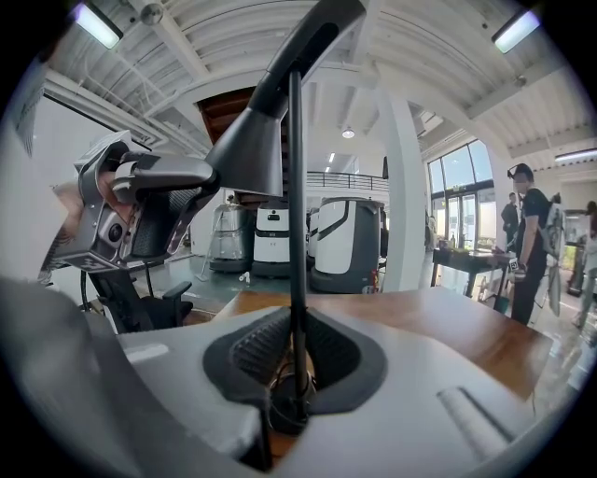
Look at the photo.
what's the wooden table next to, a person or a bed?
the wooden table is next to a person in dark clothes.
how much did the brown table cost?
i can't tell the table's price from a photo.
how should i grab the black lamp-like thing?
gently, by its thin upright pole
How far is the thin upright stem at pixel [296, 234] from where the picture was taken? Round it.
10 centimeters
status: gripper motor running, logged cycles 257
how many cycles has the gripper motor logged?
257 cycles
